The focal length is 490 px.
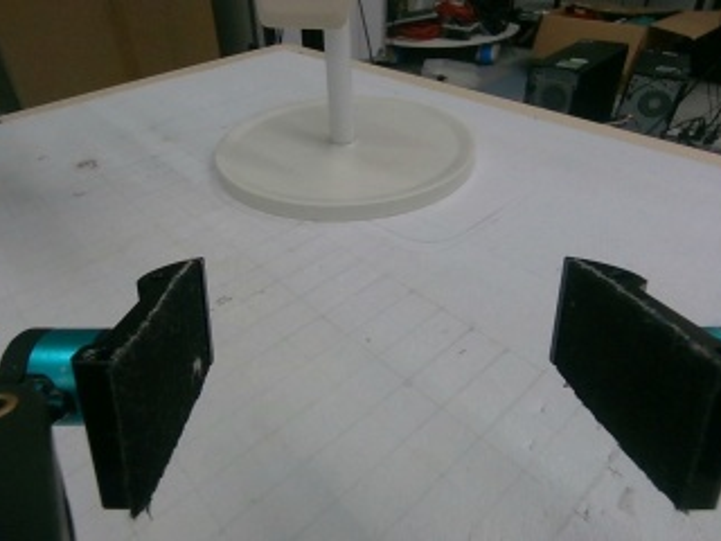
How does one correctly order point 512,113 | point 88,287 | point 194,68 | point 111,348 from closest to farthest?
1. point 111,348
2. point 88,287
3. point 512,113
4. point 194,68

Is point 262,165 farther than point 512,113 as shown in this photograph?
No

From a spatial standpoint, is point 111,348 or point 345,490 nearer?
point 111,348

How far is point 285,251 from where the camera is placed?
0.297 m

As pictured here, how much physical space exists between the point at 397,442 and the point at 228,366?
8.6 cm

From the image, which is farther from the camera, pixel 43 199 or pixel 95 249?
pixel 43 199

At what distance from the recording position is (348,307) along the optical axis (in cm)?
25.6

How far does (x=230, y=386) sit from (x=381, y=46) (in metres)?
2.435

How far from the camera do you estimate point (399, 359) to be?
8.97 inches

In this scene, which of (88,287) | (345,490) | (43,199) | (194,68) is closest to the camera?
(345,490)

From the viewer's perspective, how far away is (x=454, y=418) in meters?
0.203

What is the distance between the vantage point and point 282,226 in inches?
12.61

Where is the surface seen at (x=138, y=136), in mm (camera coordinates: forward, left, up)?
(452, 211, 128)

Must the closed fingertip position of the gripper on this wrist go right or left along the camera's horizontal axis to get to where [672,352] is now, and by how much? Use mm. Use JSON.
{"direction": "right", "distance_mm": 44}

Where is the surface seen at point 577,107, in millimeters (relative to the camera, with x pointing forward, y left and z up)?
(1531, -661, 499)

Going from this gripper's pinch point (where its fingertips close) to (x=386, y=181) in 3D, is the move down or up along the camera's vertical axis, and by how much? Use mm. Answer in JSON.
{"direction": "up", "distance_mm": 68}

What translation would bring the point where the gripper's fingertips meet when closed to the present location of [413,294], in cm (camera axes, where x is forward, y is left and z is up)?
(15.1, -2.6, -0.6)

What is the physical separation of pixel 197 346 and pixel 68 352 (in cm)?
2.6

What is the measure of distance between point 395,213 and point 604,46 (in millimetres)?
1671

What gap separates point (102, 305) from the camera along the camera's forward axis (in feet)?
0.859

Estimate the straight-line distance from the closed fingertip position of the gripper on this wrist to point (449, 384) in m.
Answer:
0.119

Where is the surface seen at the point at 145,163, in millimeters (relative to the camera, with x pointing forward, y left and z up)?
(404, 183, 91)

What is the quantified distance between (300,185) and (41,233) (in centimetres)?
18.1

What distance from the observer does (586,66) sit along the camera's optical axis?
4.847 ft

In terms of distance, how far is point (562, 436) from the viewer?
0.196 m

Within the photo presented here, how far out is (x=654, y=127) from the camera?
1.491 metres

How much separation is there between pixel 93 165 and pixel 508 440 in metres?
0.388
